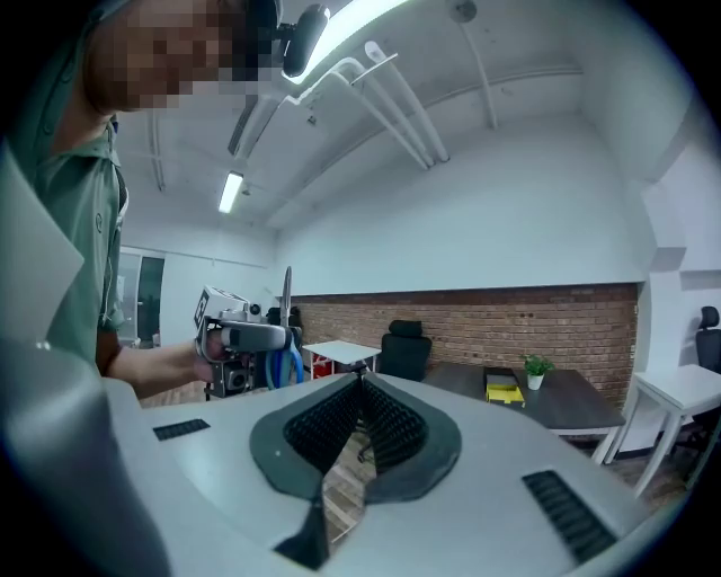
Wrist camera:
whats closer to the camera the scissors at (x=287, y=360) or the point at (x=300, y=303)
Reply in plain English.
Of the scissors at (x=287, y=360) and the point at (x=300, y=303), nearest the camera position is the scissors at (x=287, y=360).
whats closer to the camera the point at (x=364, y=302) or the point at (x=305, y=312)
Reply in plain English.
Of the point at (x=364, y=302) and the point at (x=305, y=312), nearest the camera position is the point at (x=364, y=302).
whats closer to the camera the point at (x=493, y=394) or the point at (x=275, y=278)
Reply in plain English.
Of the point at (x=493, y=394) and the point at (x=275, y=278), nearest the camera position is the point at (x=493, y=394).
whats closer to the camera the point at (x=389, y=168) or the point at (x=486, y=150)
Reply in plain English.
Of the point at (x=389, y=168) and the point at (x=486, y=150), nearest the camera position is the point at (x=486, y=150).
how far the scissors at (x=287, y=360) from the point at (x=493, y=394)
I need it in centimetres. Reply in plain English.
distance from the scissors at (x=287, y=360) to the point at (x=493, y=394) is roughly 108 cm
